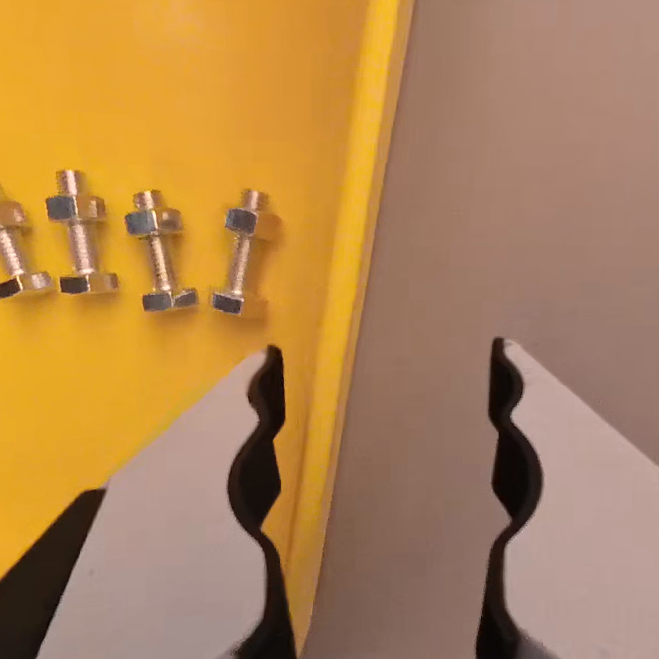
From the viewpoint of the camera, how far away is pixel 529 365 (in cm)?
11.7

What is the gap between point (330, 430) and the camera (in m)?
0.13

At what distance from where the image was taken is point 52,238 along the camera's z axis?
0.746ft

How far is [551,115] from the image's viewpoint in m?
0.19

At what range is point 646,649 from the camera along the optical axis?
0.06m

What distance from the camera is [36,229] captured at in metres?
0.23

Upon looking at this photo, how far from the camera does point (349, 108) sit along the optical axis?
201 mm
